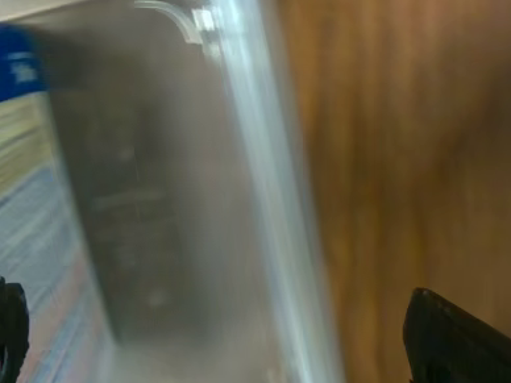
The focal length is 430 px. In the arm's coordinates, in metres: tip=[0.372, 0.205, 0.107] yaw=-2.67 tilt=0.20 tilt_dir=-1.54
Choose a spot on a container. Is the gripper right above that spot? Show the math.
Container: at (141, 7)
Going straight down, the gripper lands at: (195, 175)
Error right in the picture ≈ -0.024 m
Error up in the picture ≈ 0.077 m
Picture right, in the arm's axes = (cos(yaw), sin(yaw)) = (cos(-2.67), sin(-2.67)) = (-0.891, -0.454)
Picture up, in the arm's axes = (-sin(yaw), cos(yaw)) = (0.454, -0.891)
Move = error right × picture right + error up × picture up = -0.024 × (-0.891, -0.454) + 0.077 × (0.454, -0.891) = (0.056, -0.058) m
Target = tip + move = (0.372, 0.205) + (0.056, -0.058) = (0.428, 0.147) m
Distance to move = √(0.056² + (-0.058)²) = 0.081 m
Lined up (within 0.02 m)? 0.081 ≥ 0.02, so no
